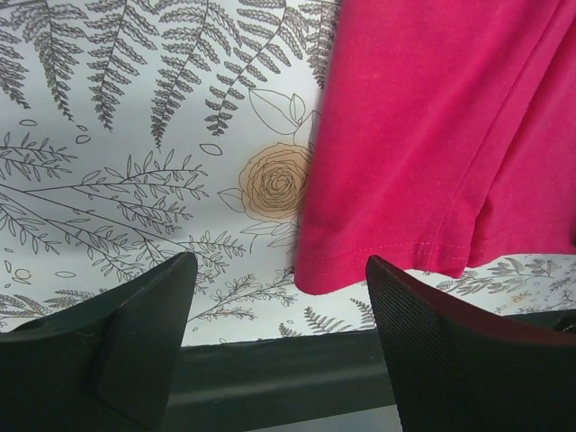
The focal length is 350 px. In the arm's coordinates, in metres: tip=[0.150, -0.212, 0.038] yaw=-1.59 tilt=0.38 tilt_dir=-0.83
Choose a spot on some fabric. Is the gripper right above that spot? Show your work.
Fabric: pixel (445, 155)
Spot straight below the gripper: (262, 225)
Gap right in the image ≈ 0.084 m
Gap up in the image ≈ 0.032 m
Image right, in the arm's axes = (cos(yaw), sin(yaw)) = (cos(-1.59), sin(-1.59)) = (-0.019, -1.000)
Image up, in the arm's axes = (-sin(yaw), cos(yaw)) = (1.000, -0.019)
Move = gap right × image right + gap up × image up = 0.084 × (-0.019, -1.000) + 0.032 × (1.000, -0.019) = (0.030, -0.085) m
Goal = tip + move = (0.150, -0.212) + (0.030, -0.085) = (0.180, -0.297) m
Distance to move = √(0.030² + (-0.085)²) = 0.090 m
Lined up (within 0.02 m)? 0.090 ≥ 0.02, so no
